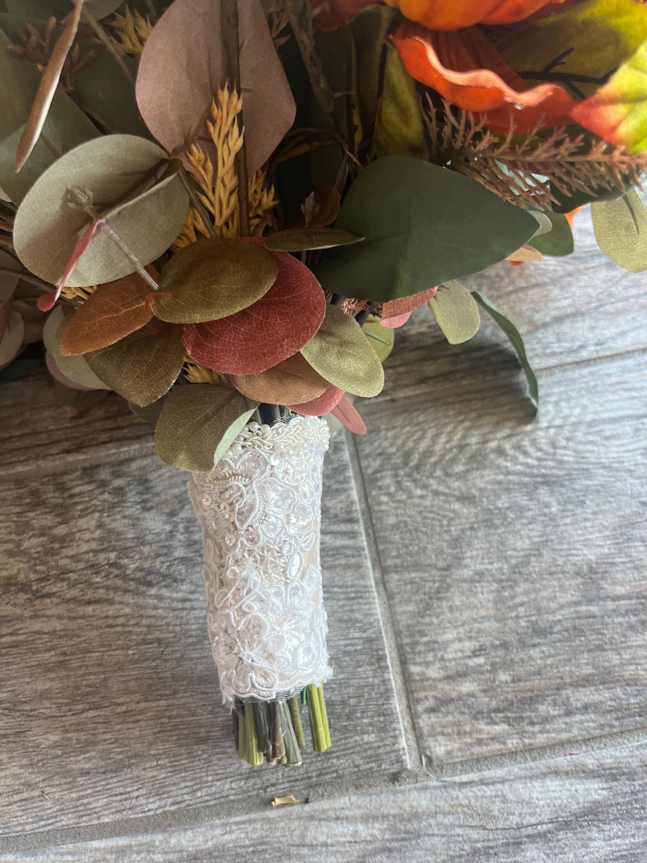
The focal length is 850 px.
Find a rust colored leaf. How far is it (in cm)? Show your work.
Position in the image: (261, 324)
Opposite edges: (203, 363), (318, 284)
Size in pixels = √((318 - 203)² + (363 - 284)²) = 140 px
True size ≈ 4.8 cm
Depth = focal length · true size / size in pixels = 850 · 4.8 / 140 = 29.1 cm
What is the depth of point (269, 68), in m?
0.274
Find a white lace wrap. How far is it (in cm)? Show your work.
Position in the image: (264, 558)
Opposite edges: (264, 698), (267, 426)
Size in pixels = √((267 - 264)² + (698 - 426)²) = 272 px
True size ≈ 12.1 cm
Depth = focal length · true size / size in pixels = 850 · 12.1 / 272 = 37.8 cm
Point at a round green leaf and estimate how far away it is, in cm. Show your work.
Position in the image: (417, 230)
Opposite edges: (314, 270), (528, 213)
Size in pixels = √((528 - 314)² + (270 - 213)²) = 221 px
True size ≈ 7.3 cm
Depth = focal length · true size / size in pixels = 850 · 7.3 / 221 = 28.1 cm
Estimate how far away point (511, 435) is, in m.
0.498
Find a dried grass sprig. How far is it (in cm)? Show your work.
Position in the image: (224, 176)
Opposite edges: (221, 235), (226, 86)
Size in pixels = √((226 - 221)² + (235 - 86)²) = 149 px
True size ≈ 4.9 cm
Depth = focal length · true size / size in pixels = 850 · 4.9 / 149 = 28.0 cm
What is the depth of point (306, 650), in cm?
38.9
